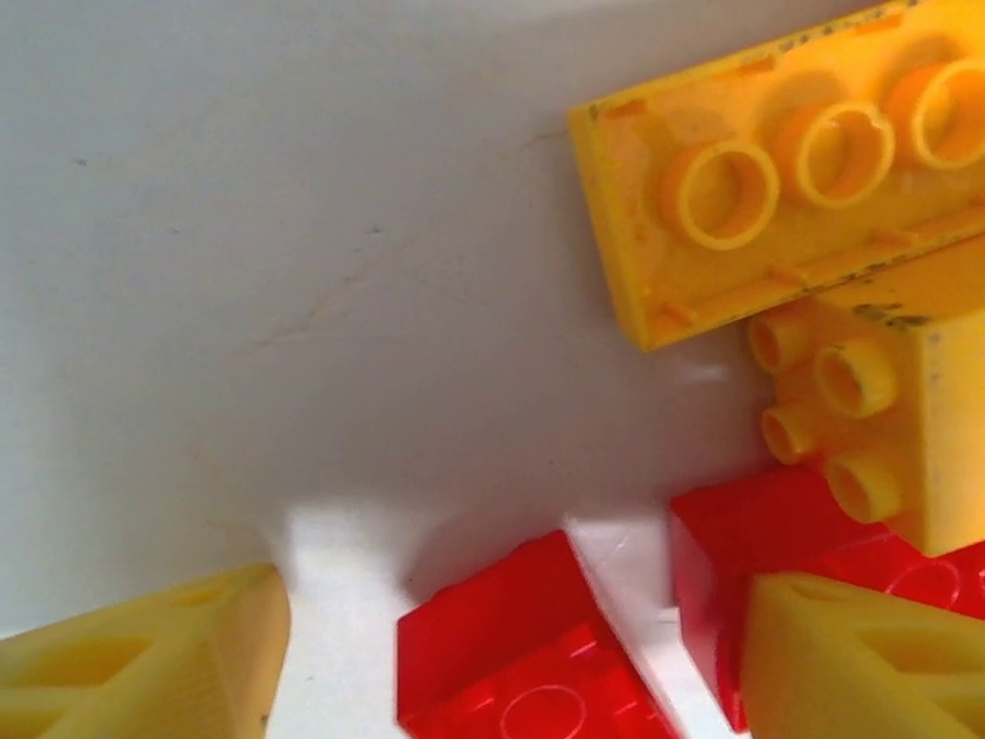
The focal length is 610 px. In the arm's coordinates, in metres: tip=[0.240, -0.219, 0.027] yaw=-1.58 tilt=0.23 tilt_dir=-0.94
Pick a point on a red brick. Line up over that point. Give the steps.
Red brick: pixel (524, 678)
Where the gripper would land: (503, 594)
Offset right in the image ≈ 0.001 m
Offset up in the image ≈ -0.003 m
Image right, in the arm's axes = (cos(yaw), sin(yaw)) = (cos(-1.58), sin(-1.58)) = (-0.009, -1.000)
Image up, in the arm's axes = (-sin(yaw), cos(yaw)) = (1.000, -0.009)
Move = offset right · image right + offset up · image up = 0.001 · (-0.009, -1.000) + (-0.003) · (1.000, -0.009) = (-0.003, -0.001) m
New position = tip + move = (0.240, -0.219) + (-0.003, -0.001) = (0.237, -0.220) m
Length of the move = √((-0.003)² + (-0.001)²) = 0.003 m
Already lined up (within 0.02 m)? 0.003 < 0.02, so yes
